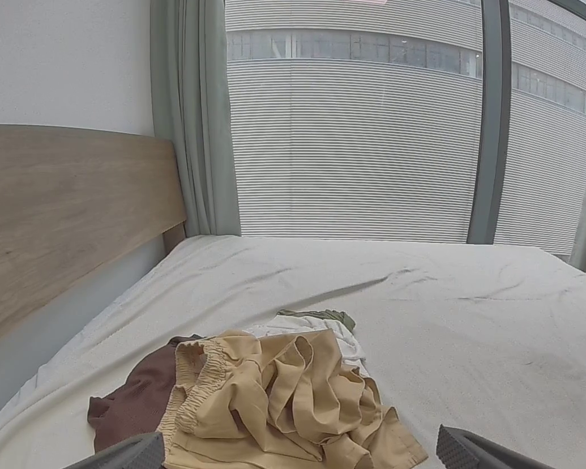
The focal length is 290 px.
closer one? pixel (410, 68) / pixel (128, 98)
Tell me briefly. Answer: pixel (128, 98)
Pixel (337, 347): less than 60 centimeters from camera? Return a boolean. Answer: True
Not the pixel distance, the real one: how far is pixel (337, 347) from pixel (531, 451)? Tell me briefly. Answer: My estimate is 34.6 centimeters.
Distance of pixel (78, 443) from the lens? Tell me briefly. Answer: The camera is 29.1 centimeters from pixel (78, 443).
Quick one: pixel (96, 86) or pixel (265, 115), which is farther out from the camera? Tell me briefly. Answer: Pixel (265, 115), it's more distant.
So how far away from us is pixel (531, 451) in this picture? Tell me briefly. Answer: Pixel (531, 451) sits about 27.7 centimeters away.
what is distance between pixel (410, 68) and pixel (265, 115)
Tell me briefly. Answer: They're about 79.7 centimeters apart.
